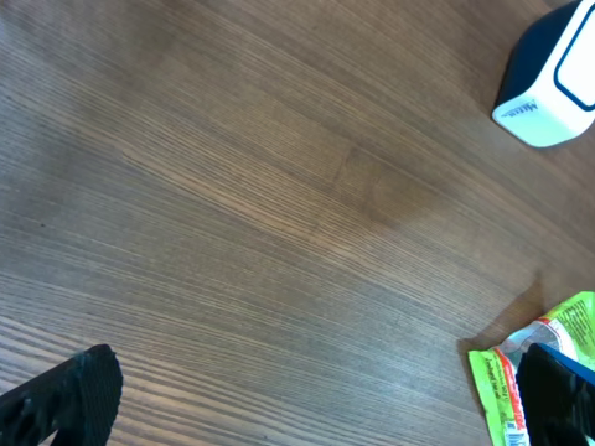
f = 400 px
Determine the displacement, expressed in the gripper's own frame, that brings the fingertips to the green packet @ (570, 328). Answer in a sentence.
The gripper should go 0.263 meters to the right, 0.213 meters down and 0.260 meters forward.
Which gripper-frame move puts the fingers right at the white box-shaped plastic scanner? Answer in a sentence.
The move is 0.234 meters to the right, 0.052 meters up and 0.333 meters forward.
